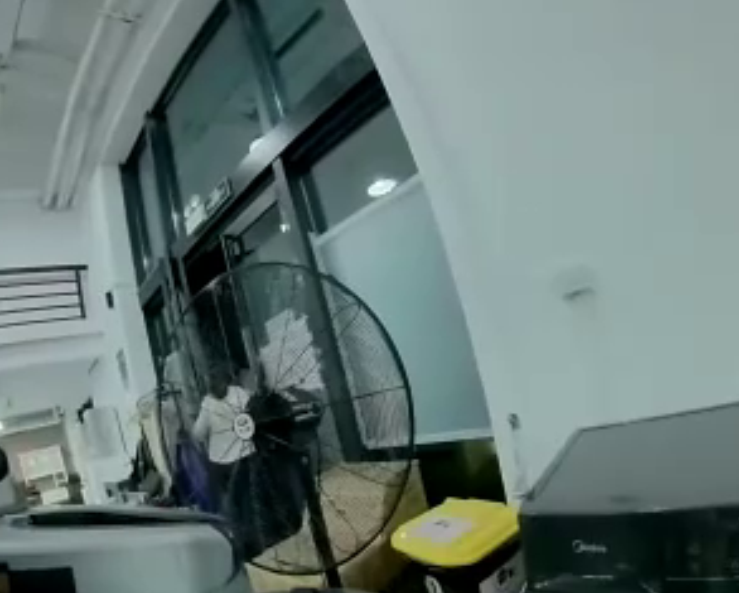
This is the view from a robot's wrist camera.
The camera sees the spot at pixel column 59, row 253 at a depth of 4.04 metres.
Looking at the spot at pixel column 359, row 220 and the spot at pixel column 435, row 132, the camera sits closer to the spot at pixel column 435, row 132.
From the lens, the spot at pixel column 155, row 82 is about 3.35 metres away.
